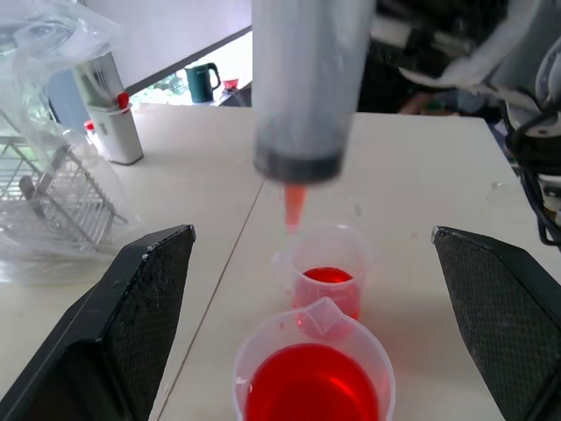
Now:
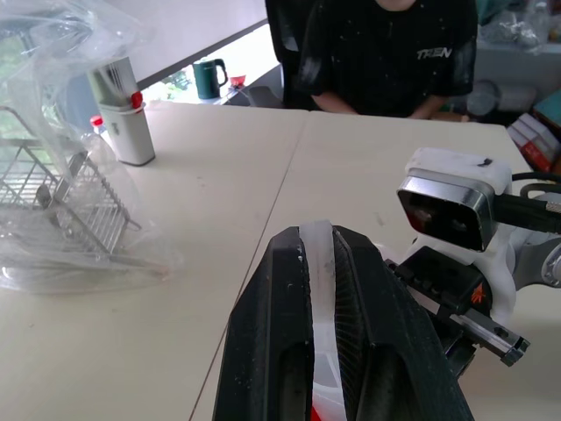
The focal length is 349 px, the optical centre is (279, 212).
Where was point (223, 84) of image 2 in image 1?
[216, 88]
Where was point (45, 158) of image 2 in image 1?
[30, 154]
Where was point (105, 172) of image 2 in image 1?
[88, 166]
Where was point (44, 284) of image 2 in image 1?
[33, 276]
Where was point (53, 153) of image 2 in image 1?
[35, 147]
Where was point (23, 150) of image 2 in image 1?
[10, 147]
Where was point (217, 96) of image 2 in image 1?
[211, 100]
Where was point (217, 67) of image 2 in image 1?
[210, 70]
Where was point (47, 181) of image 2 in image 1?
[31, 175]
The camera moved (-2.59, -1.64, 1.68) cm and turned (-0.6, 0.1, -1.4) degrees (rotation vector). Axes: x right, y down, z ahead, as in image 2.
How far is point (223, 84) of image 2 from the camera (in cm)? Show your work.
Same point in image 1: (216, 88)
Lens distortion: small
Without the rotation = (216, 88) rotated by (0.6, -0.1, 1.4) degrees = (218, 82)
Shift in x = 218 - 223 = -5 px, too small to triangulate
Estimated depth ≈ 160.0 cm
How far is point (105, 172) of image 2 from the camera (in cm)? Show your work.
Same point in image 1: (88, 166)
Lens distortion: small
Without the rotation = (88, 166) rotated by (0.6, -0.1, 1.4) degrees = (88, 158)
Shift in x = 88 - 105 = -17 px
Pixels from centre = 88 - 279 = -191 px
Depth = (focal length × move right - pixels from centre × move ahead) / shift = (349 × (-2.59) - (-191) × 1.68) / (-17) = (-903.91 - (-320.88)) / (-17) = -583.03 / (-17) = 34.3 cm
